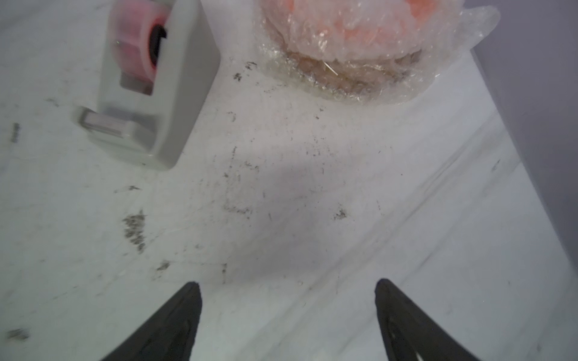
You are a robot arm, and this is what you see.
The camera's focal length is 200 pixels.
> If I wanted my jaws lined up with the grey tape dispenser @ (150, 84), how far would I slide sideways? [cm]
9.3 centimeters to the left
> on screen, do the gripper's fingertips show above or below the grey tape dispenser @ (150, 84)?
below
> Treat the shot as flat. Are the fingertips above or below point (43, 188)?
below
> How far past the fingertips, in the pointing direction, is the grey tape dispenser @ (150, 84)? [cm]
approx. 8.5 centimeters
